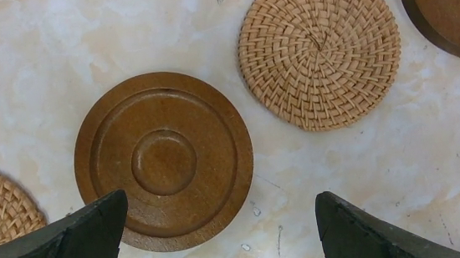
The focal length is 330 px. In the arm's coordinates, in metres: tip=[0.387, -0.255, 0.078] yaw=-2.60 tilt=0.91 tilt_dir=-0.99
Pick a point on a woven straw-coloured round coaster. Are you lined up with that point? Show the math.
Woven straw-coloured round coaster: at (319, 41)
Spot straight below the gripper: (227, 192)
Error right in the picture ≈ 0.057 m
Error up in the picture ≈ 0.093 m
Picture right, in the arm's axes = (cos(yaw), sin(yaw)) = (cos(-2.60), sin(-2.60)) = (-0.857, -0.516)
Picture up, in the arm's axes = (-sin(yaw), cos(yaw)) = (0.516, -0.857)
Move = error right × picture right + error up × picture up = 0.057 × (-0.857, -0.516) + 0.093 × (0.516, -0.857) = (-0.001, -0.109) m
Target = tip + move = (0.387, -0.255) + (-0.001, -0.109) = (0.386, -0.364) m
Distance to move = √((-0.001)² + (-0.109)²) = 0.109 m
Lined up (within 0.02 m)? 0.109 ≥ 0.02, so no
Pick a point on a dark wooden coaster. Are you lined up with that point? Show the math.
Dark wooden coaster: at (163, 139)
Spot straight below the gripper: (227, 192)
Error right in the picture ≈ -0.039 m
Error up in the picture ≈ 0.034 m
Picture right, in the arm's axes = (cos(yaw), sin(yaw)) = (cos(-2.60), sin(-2.60)) = (-0.857, -0.516)
Picture up, in the arm's axes = (-sin(yaw), cos(yaw)) = (0.516, -0.857)
Move = error right × picture right + error up × picture up = -0.039 × (-0.857, -0.516) + 0.034 × (0.516, -0.857) = (0.051, -0.009) m
Target = tip + move = (0.387, -0.255) + (0.051, -0.009) = (0.438, -0.264) m
Distance to move = √(0.051² + (-0.009)²) = 0.052 m
Lined up (within 0.02 m)? 0.052 ≥ 0.02, so no
